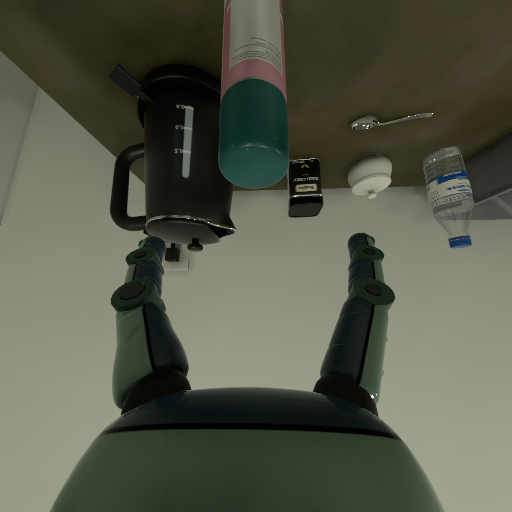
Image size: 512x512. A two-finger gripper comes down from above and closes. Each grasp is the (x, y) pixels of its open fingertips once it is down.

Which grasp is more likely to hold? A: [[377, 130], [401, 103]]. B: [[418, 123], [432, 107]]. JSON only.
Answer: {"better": "A", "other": "misses"}

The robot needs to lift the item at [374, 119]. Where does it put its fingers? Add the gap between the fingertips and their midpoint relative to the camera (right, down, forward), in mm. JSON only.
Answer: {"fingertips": [[369, 132], [387, 105]], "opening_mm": 54, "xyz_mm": [220, -246, 337]}

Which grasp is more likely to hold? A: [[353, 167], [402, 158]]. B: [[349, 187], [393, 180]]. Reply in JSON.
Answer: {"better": "B", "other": "slips"}

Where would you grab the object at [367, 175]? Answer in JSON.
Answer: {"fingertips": [[348, 189], [394, 176]]}

